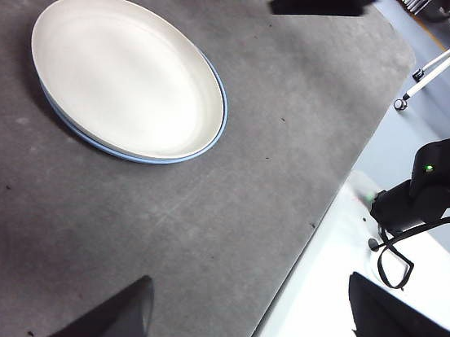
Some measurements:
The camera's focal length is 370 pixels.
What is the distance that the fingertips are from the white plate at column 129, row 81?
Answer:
Distance is 360 mm.
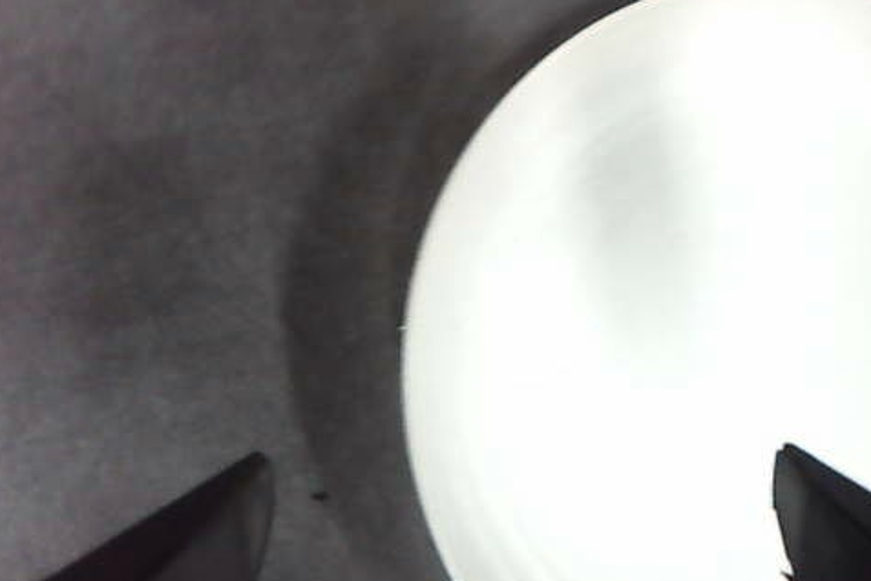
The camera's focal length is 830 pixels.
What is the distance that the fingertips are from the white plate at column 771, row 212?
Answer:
Distance is 142 mm.
